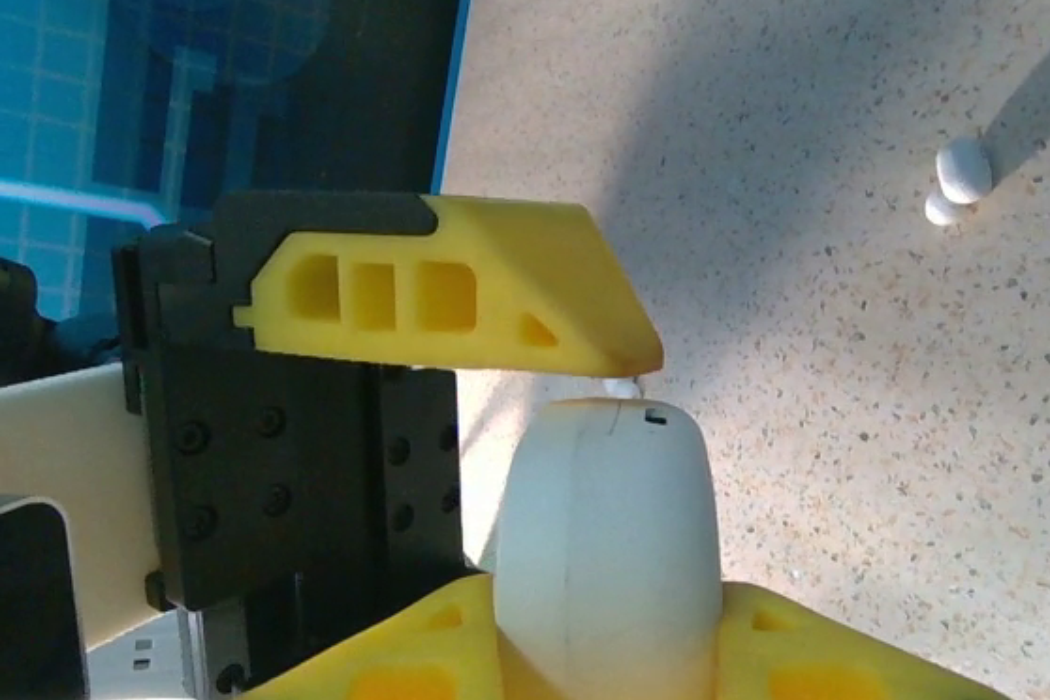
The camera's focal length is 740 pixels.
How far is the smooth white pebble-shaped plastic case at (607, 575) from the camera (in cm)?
8.2
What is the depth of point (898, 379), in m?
0.26
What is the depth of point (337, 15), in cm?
72.3
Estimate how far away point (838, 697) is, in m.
0.07
